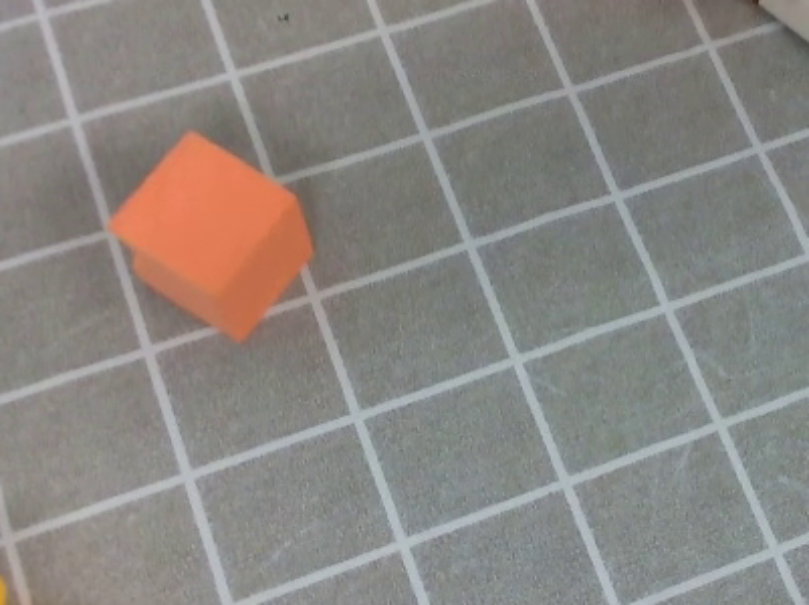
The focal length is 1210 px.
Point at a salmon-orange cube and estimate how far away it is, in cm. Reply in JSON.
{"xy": [216, 234], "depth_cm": 33.1}
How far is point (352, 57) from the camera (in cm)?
40.5
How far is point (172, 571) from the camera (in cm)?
34.8
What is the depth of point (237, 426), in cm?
36.4
